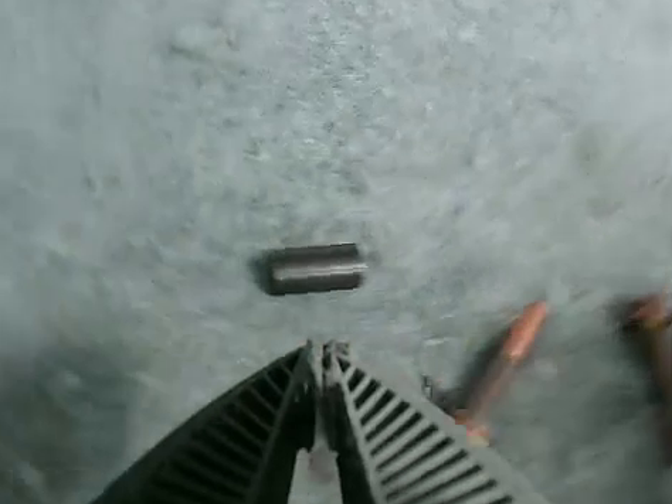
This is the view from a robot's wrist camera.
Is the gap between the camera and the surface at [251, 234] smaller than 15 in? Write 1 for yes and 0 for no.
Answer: 1
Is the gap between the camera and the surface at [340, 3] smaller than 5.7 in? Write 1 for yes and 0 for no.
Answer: 0
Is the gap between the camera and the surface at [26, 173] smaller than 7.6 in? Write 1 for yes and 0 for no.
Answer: 0
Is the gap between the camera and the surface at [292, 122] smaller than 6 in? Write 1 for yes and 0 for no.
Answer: 0
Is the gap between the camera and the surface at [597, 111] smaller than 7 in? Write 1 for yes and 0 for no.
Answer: 0
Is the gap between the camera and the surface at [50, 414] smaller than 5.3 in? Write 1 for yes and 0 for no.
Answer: 0
